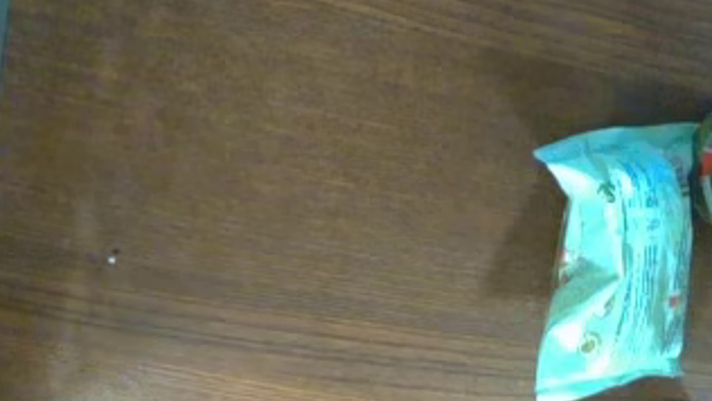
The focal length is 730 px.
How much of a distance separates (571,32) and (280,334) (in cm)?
19.7

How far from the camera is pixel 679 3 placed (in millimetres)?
322

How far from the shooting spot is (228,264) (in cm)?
35.4

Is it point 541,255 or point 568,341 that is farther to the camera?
point 541,255

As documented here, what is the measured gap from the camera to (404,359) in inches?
13.94

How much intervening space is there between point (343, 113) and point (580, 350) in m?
0.150

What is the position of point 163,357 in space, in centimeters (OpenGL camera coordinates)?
(-9.1, -7.6, -36.3)

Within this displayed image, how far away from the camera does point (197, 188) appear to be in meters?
0.350

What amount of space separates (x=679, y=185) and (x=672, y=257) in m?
0.030

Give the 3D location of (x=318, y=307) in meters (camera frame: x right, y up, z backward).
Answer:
(-0.017, -0.051, -0.354)

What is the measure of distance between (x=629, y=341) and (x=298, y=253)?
0.513 feet

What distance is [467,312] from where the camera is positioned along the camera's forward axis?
349 millimetres

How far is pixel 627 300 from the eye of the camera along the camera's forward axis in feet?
0.978

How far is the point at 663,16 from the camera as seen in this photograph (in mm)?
323

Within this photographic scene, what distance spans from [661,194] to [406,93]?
0.122m

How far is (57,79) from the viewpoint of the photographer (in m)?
0.348

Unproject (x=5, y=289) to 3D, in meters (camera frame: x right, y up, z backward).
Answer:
(-0.163, -0.042, -0.364)

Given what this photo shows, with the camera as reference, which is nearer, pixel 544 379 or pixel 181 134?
pixel 544 379

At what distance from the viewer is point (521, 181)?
13.31 inches

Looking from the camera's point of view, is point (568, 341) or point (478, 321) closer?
point (568, 341)

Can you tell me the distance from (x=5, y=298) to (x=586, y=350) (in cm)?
27.1
